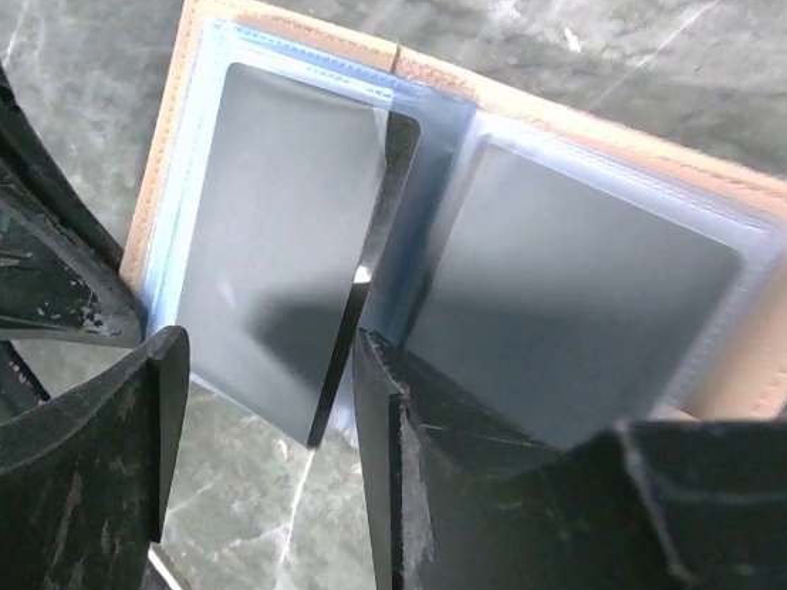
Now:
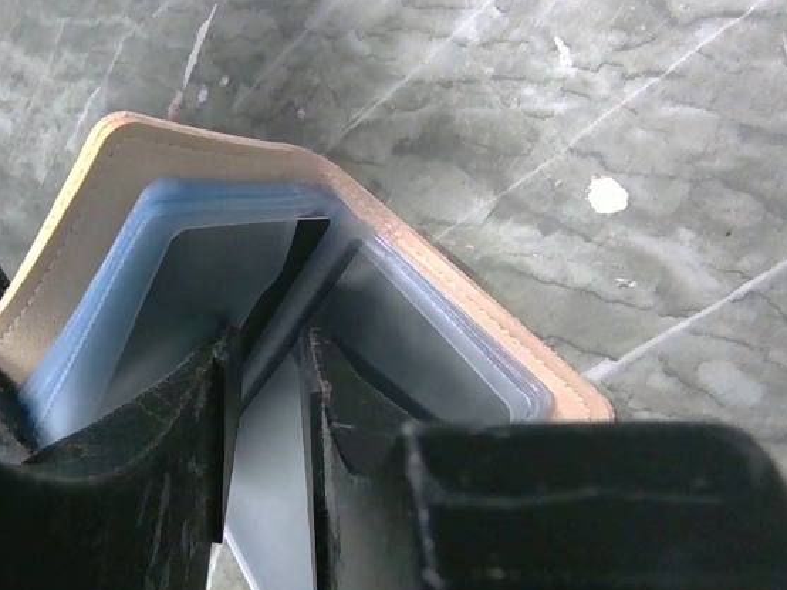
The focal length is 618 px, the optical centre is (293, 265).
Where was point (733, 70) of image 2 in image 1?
[712, 44]
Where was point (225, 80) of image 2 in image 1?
hidden
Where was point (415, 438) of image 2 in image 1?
on the gripper
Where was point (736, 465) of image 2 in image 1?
on the gripper
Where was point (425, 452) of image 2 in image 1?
on the gripper
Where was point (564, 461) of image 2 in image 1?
on the gripper
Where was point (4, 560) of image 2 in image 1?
on the gripper
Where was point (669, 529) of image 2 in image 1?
on the gripper
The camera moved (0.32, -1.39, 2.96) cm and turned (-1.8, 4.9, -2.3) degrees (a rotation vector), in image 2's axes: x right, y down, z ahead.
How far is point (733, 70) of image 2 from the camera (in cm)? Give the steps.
In image 1: (712, 44)
Lens distortion: small
Corrected for the turn = (712, 44) rotated by (1.8, -4.9, 2.3) degrees = (651, 49)
Disparity in x = 651 − 733 = -82 px
Pixels from centre = 651 − 293 = 358 px
Depth = (focal length × move right − pixels from centre × move ahead) ÷ disparity = (618 × 0.32 − 358 × 2.96) ÷ (-82) = (197.76 − 1059.68) ÷ (-82) = -861.92 ÷ (-82) = 10.5 cm
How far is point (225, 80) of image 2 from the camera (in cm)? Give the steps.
In image 1: hidden, so can't triangulate
Depth by eye ≈ 17.4 cm
